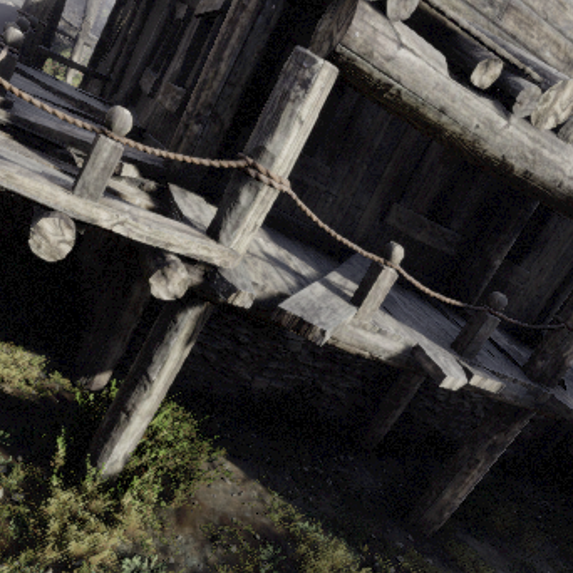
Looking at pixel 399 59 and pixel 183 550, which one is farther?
pixel 183 550

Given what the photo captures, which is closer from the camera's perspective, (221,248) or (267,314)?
(221,248)

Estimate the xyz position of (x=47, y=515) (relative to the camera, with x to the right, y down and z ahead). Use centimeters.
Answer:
(-225, 216, 455)

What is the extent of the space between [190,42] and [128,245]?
301 cm

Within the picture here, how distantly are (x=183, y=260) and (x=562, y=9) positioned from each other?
21.2 feet

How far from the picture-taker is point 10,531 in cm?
421

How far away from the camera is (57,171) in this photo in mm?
5121

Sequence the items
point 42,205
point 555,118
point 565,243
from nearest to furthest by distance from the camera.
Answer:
point 42,205 < point 555,118 < point 565,243

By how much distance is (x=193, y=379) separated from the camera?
7.75 metres

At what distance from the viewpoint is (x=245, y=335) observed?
25.3 feet

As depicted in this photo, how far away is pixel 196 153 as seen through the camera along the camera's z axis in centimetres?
624

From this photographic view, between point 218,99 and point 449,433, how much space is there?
7647 millimetres

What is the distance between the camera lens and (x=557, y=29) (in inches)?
322

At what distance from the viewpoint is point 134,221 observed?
413cm

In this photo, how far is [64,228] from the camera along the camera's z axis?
12.1ft

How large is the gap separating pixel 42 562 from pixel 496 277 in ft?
25.7

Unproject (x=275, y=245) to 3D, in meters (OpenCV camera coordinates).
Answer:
(-0.18, -0.45, 6.45)

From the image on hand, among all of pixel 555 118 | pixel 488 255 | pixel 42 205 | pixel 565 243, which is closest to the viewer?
pixel 42 205

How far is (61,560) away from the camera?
169 inches

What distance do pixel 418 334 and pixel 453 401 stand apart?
15.5 ft

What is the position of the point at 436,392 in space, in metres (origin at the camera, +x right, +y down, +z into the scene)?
(2.59, 1.97, 10.04)

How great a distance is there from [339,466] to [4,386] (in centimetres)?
510

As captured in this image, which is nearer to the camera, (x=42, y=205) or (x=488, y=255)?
(x=42, y=205)
